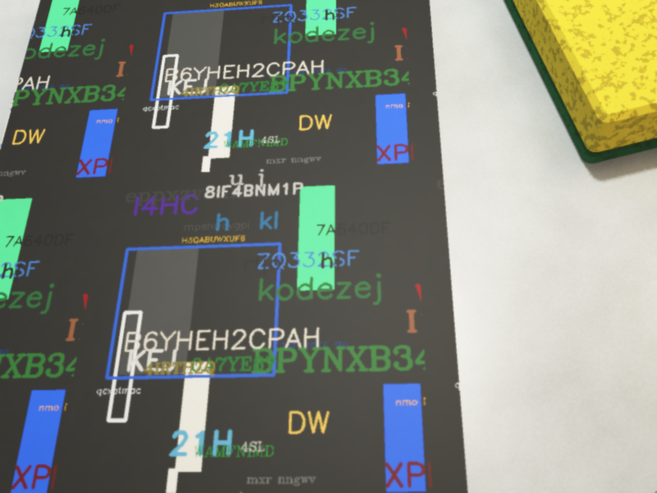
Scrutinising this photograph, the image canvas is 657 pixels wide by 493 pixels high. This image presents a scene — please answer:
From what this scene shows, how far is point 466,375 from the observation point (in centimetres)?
21.8

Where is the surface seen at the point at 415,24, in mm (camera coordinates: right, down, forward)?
(32, -80, 254)

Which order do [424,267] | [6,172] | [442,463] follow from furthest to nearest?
1. [6,172]
2. [424,267]
3. [442,463]

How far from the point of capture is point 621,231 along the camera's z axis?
23.5 cm

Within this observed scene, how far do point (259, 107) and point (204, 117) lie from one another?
2.0cm

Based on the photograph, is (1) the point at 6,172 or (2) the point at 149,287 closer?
(2) the point at 149,287

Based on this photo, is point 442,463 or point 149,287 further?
point 149,287

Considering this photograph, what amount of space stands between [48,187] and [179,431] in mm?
98

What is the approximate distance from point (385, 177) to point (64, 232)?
0.344 feet

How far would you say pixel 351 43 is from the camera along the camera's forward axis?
253mm

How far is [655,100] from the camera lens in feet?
0.74

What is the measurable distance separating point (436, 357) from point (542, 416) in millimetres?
41

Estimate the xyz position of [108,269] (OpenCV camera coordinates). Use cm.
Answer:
(-6.8, 0.7, 22.0)

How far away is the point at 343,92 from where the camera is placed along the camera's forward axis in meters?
0.24

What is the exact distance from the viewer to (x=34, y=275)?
0.725 ft

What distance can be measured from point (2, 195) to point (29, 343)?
56 mm

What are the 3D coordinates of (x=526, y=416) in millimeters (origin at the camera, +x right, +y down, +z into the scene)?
(59, 51, 210)

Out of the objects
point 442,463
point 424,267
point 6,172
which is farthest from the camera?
point 6,172

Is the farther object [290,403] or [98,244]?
[98,244]

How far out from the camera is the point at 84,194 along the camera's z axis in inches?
9.19

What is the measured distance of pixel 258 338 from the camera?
20.4cm

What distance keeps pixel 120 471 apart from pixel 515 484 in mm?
111

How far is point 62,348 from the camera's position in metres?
0.21
